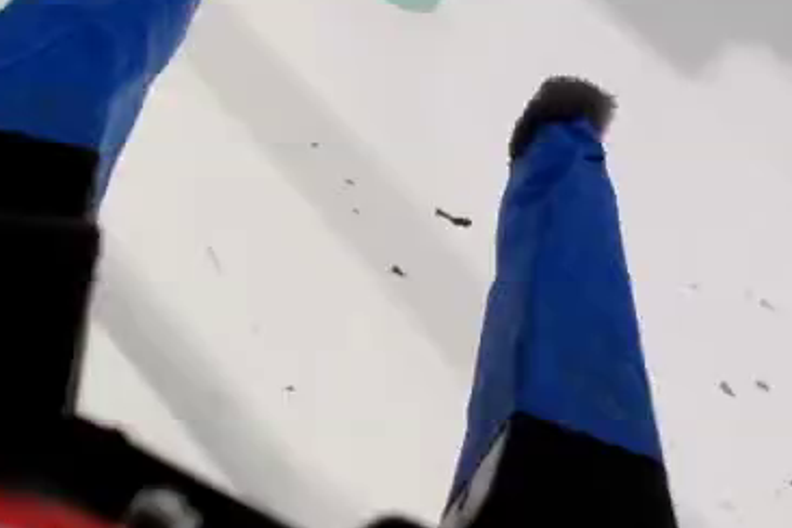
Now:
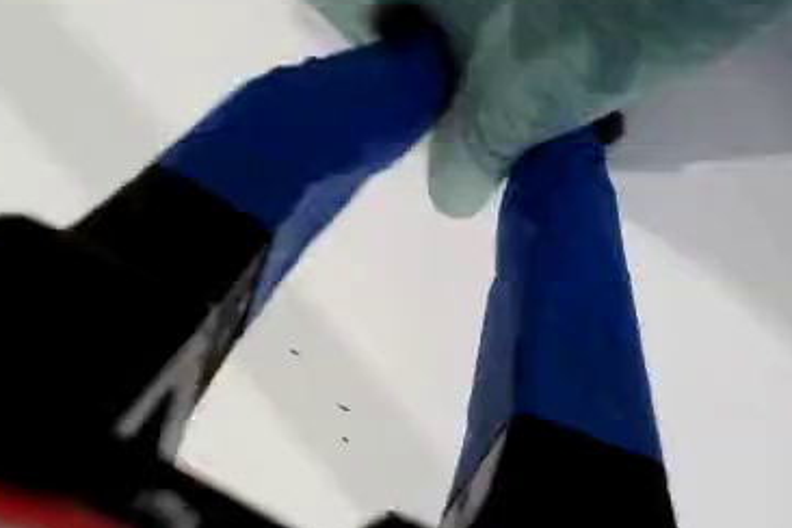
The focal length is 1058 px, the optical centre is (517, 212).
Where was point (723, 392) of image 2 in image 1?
[611, 78]
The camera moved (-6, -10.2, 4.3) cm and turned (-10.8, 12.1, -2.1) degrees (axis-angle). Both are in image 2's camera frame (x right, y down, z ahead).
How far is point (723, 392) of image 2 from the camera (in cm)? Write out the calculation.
In image 1: (611, 78)
Lens distortion: small
With the camera's turn undone = (611, 78) rotated by (10.8, -12.1, 2.1) degrees = (394, -134)
Parallax in y = -134 - 392 = -526 px
Pixels from centre = -134 - 212 = -346 px
Depth = (focal length * move down - pixels from centre * move ahead) / parallax = (1058 * (-10.2) - (-346) * 4.3) / (-526) = (-10791.6 - (-1487.8)) / (-526) = -9303.8 / (-526) = 17.7 cm
